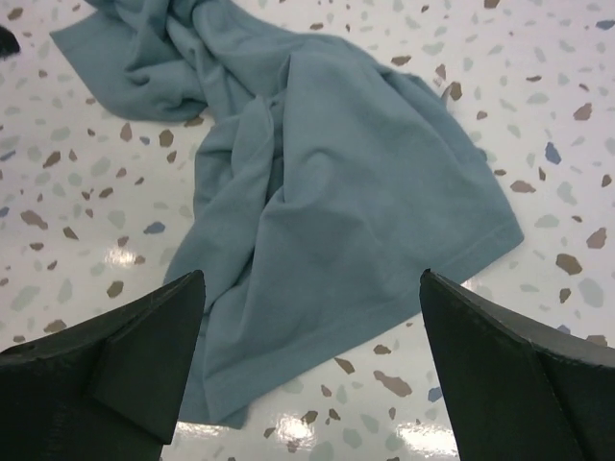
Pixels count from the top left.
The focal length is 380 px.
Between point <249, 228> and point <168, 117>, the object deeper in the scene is point <168, 117>.
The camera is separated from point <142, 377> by 4 inches.
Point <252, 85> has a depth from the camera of 13 inches.
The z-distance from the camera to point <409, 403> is 11 inches.
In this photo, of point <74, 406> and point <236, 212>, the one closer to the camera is point <74, 406>.
